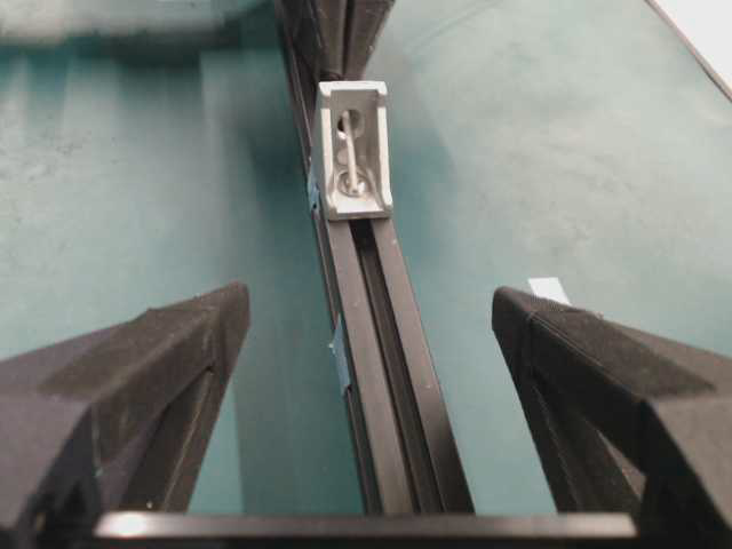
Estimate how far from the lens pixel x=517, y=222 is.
I'd estimate 10.5 inches.

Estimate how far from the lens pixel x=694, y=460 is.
I'd estimate 3.5 inches.

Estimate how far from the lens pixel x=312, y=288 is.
I'd estimate 9.2 inches.

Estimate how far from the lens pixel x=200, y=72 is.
I'd estimate 12.1 inches.

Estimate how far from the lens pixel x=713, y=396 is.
I'd estimate 3.7 inches.

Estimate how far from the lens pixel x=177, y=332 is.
I'd estimate 4.8 inches.

